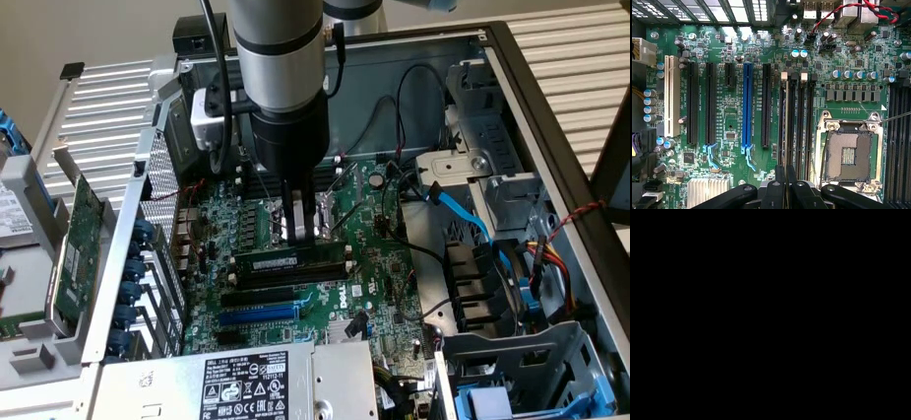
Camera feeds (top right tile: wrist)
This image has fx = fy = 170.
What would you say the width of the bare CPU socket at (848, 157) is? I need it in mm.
48

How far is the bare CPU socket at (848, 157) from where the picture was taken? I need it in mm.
195

